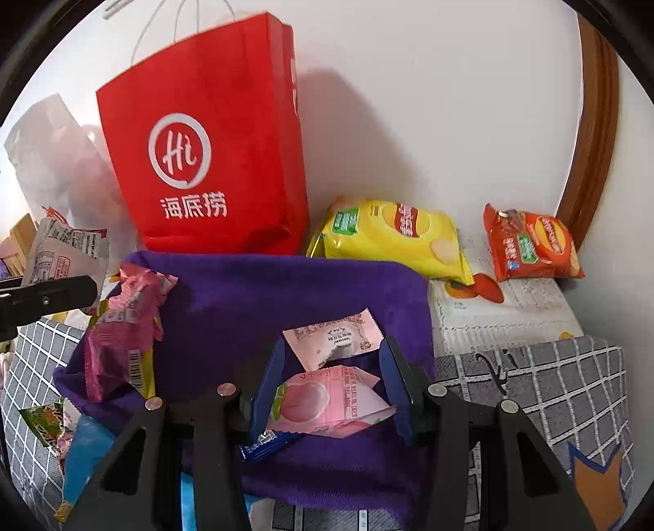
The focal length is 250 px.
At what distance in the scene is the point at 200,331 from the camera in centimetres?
22.0

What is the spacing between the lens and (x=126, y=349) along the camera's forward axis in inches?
5.92

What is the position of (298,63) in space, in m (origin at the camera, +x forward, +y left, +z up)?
(0.230, 0.043, 0.271)

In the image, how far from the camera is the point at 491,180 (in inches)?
12.20

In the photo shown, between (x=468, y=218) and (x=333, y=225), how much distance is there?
0.23 meters

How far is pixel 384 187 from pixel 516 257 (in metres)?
0.21

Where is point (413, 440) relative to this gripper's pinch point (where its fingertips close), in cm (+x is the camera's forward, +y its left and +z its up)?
(-6.6, -2.4, -1.4)

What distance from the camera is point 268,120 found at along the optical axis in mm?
174

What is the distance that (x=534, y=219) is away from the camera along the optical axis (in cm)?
28.8

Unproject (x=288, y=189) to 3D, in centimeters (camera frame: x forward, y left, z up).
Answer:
(23.3, 4.3, 8.7)

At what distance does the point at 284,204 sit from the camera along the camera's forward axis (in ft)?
0.76

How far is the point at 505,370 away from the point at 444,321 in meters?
0.08

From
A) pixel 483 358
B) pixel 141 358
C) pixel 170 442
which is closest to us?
pixel 170 442

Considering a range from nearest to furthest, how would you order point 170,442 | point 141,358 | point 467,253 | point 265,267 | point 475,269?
point 170,442
point 141,358
point 265,267
point 475,269
point 467,253

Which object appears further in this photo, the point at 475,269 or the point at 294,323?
the point at 475,269

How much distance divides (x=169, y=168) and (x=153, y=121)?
0.06 metres

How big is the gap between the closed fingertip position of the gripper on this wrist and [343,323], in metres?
0.08

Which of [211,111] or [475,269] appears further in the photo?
[475,269]

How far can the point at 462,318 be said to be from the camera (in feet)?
0.76

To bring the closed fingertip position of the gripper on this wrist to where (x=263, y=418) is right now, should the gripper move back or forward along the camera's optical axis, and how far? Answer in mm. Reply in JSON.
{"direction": "back", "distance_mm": 54}

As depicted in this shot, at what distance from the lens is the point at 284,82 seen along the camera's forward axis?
0.584 feet

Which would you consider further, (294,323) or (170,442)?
(294,323)

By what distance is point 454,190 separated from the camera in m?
0.33

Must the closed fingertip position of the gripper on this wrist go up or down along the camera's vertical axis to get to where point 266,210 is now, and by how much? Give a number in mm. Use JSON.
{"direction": "up", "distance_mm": 103}

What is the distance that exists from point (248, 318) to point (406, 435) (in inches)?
7.73

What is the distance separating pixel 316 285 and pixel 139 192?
0.24 meters

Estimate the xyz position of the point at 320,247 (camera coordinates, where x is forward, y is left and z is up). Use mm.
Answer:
(271, 13, 33)
